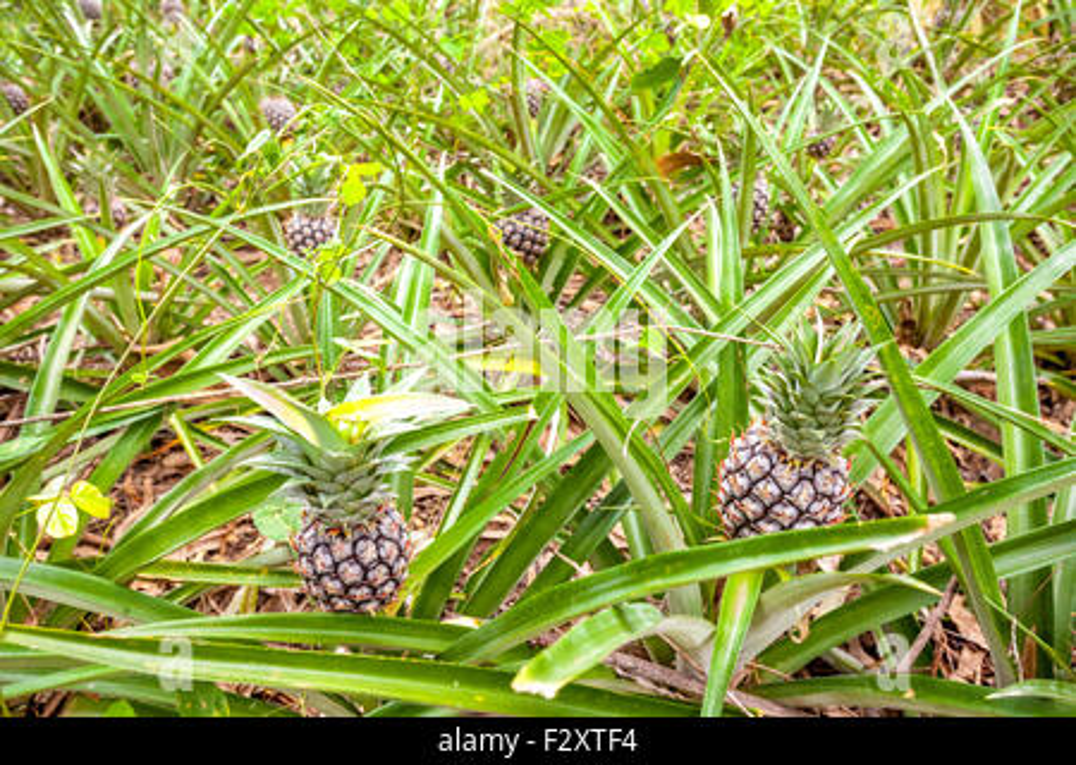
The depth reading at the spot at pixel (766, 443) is 0.930 meters.
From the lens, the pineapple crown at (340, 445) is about 0.822 meters away.
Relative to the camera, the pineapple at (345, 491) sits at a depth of 0.875 meters.
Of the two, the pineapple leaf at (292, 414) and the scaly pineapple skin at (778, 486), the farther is the scaly pineapple skin.
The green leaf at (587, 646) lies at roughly 0.742 meters from the camera.
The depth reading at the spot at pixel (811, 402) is 0.889 meters.
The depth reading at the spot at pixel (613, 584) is 0.824 meters.
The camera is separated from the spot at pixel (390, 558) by 0.897 meters.
